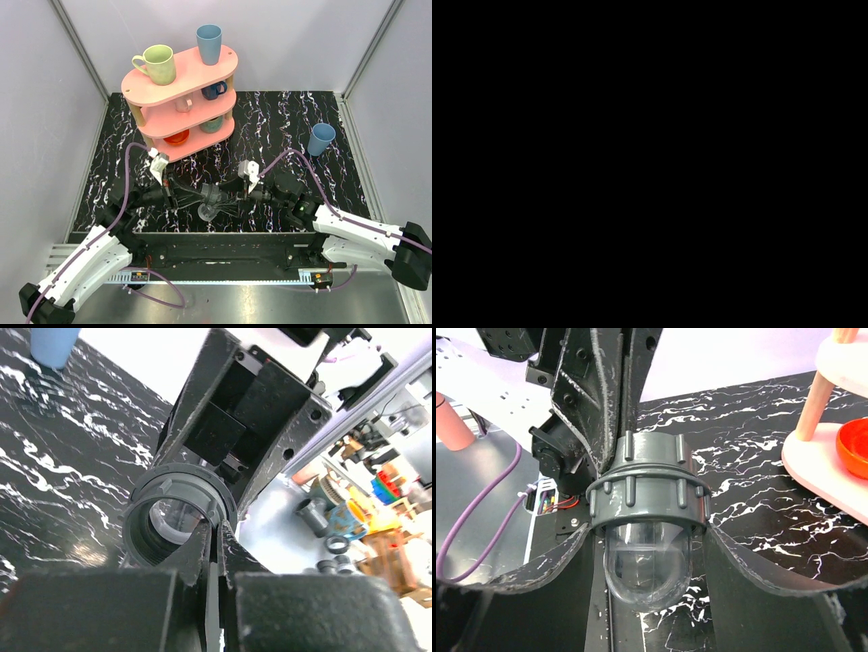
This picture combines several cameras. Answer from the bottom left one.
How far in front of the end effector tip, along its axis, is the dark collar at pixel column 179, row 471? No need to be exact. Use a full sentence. Along where the gripper points, the separation between its tips and the dark collar at pixel column 179, row 471 is 29 mm.
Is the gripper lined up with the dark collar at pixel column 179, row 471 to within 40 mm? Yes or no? yes
